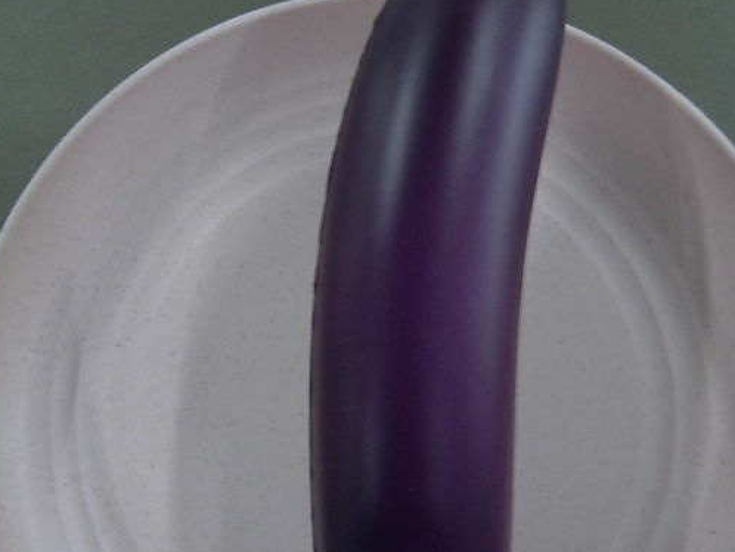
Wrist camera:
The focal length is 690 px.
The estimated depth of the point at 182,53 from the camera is 7 in.
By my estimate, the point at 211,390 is 8 in from the camera.
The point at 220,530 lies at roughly 8 in from the camera.
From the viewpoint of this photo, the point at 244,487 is 8 in away.
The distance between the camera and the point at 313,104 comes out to 8 in.
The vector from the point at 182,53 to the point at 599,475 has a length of 6 in.
